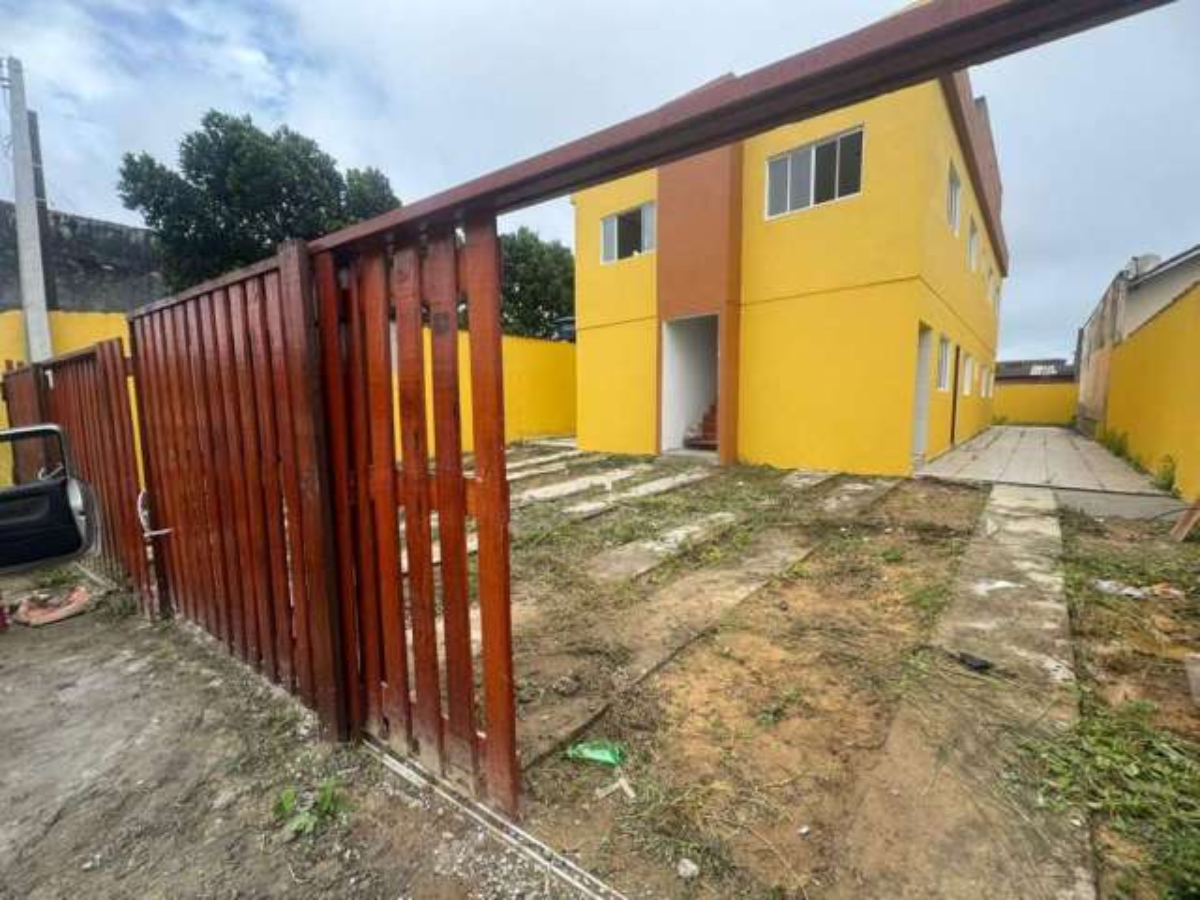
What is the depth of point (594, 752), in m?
2.04
